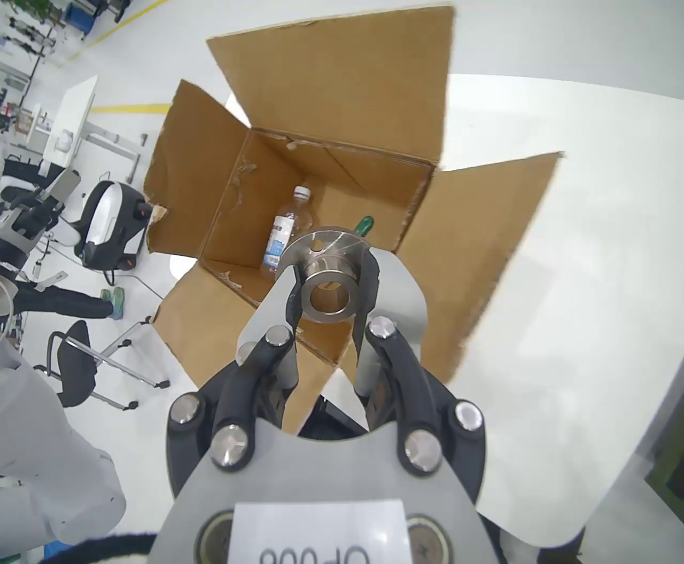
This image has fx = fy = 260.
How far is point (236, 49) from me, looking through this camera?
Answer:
Somewhere near 27.5 cm.
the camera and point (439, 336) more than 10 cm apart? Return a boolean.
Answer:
true
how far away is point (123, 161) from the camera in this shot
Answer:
Point (123, 161) sits about 240.1 cm away.
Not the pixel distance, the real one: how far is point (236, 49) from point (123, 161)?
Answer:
About 298.6 cm apart.
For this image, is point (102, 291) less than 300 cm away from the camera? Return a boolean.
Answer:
true
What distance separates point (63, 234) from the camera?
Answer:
It's 164.2 cm away.
